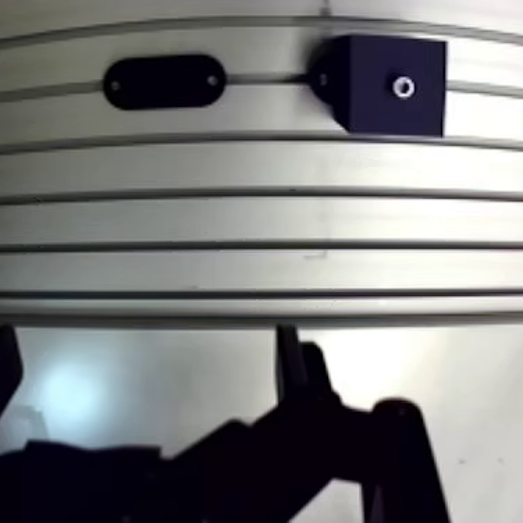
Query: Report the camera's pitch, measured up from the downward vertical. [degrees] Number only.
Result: 20
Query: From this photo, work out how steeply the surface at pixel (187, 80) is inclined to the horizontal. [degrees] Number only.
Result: 14
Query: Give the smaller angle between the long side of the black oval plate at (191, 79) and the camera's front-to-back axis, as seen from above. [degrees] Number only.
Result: 90
